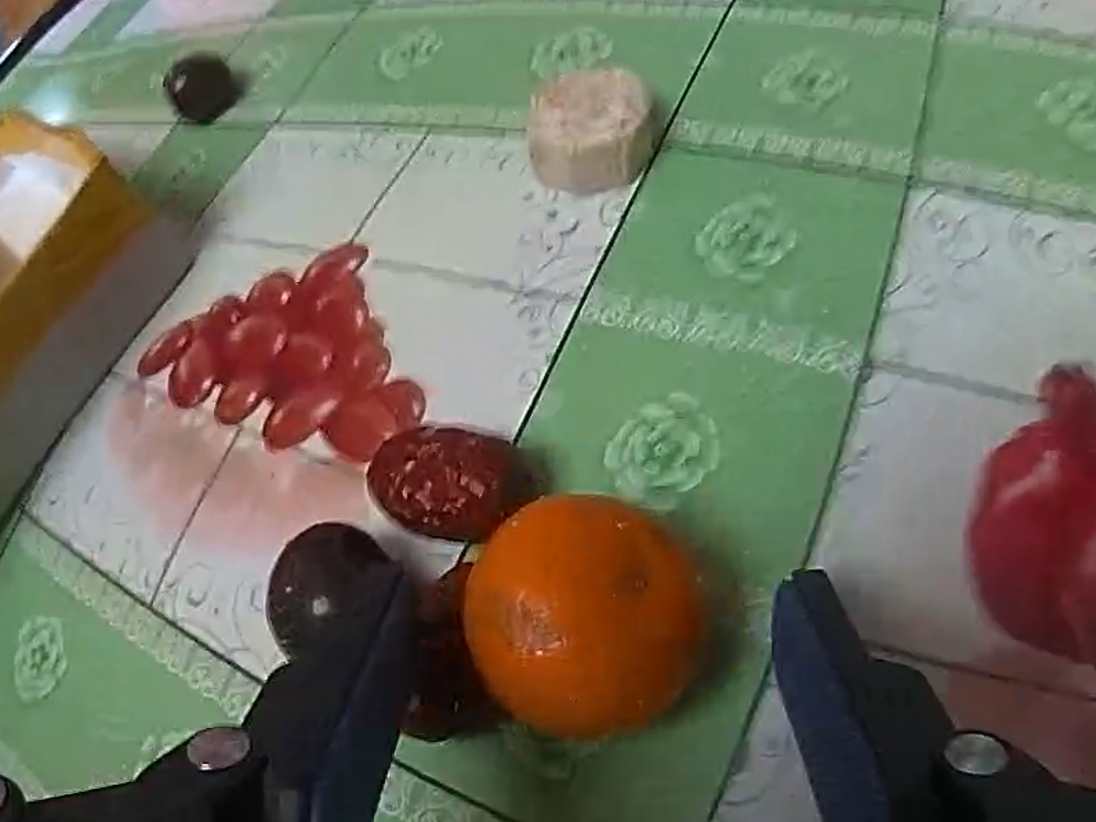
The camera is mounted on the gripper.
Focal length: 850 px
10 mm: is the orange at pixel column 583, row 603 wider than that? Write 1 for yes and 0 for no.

1

